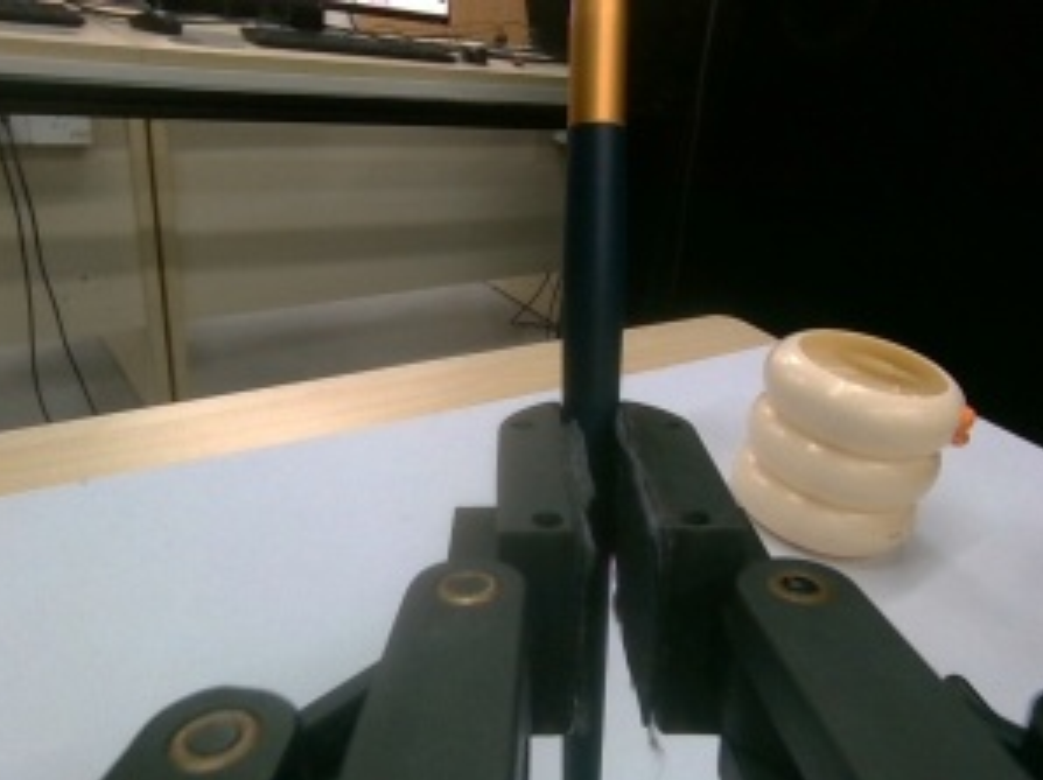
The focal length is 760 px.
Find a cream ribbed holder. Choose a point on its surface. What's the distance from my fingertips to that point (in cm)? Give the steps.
Where the fingertips would meet: pixel (583, 471), depth ≈ 11.4 cm
Cream ribbed holder: pixel (859, 410), depth ≈ 36.7 cm
Forward = object depth - fingertip depth = 36.7 - 11.4 = 25.3 cm
Right of the fingertips ≈ 15.5 cm
Down from the fingertips ≈ -1.2 cm
Total distance = √(forward² + right² + down²) = √(25.3² + 15.5² + (-1.2)²) = 29.7 cm
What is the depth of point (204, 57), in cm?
124.1
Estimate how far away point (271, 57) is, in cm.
130.5
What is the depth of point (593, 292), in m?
0.088
